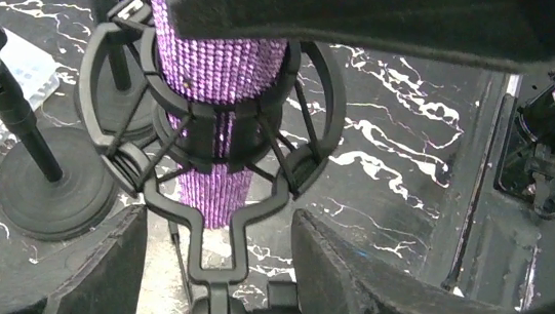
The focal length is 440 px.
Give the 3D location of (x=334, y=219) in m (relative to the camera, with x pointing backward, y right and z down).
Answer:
(-0.447, 0.055, 0.061)

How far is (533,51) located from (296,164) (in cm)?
7.9

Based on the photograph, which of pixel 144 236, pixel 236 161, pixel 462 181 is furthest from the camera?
pixel 462 181

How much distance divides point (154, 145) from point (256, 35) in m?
0.371

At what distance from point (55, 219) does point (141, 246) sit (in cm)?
29.3

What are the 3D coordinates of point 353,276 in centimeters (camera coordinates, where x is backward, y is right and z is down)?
(-8.8, 1.4, 2.3)

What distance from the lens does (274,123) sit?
6.22 inches

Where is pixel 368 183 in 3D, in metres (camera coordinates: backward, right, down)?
(-0.471, 0.092, 0.027)

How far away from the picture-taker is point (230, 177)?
176 mm

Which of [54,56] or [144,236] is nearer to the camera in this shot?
[144,236]

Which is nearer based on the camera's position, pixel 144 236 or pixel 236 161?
pixel 144 236

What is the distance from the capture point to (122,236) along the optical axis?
0.110m

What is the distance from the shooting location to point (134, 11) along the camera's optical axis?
0.154 meters

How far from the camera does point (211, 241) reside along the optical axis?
414 mm

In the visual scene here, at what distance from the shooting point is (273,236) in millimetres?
427

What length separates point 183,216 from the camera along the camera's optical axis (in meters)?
0.153

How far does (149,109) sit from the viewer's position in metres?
0.453

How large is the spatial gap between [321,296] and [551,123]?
472mm

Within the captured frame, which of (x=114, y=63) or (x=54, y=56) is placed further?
(x=54, y=56)

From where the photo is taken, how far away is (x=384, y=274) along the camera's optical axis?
0.298ft

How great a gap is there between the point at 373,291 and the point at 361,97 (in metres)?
0.457

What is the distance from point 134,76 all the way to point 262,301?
26.3cm

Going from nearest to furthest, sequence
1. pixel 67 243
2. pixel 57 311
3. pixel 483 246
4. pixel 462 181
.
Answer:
pixel 57 311, pixel 67 243, pixel 483 246, pixel 462 181
